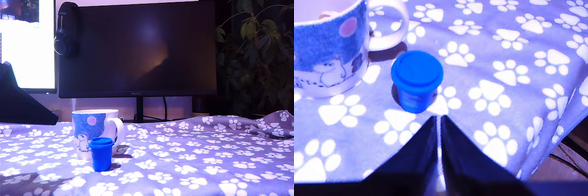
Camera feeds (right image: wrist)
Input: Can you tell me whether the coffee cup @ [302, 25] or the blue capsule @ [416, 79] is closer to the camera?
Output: the coffee cup
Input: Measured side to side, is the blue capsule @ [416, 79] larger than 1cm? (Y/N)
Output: Y
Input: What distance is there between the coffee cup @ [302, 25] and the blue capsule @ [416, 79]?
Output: about 8cm
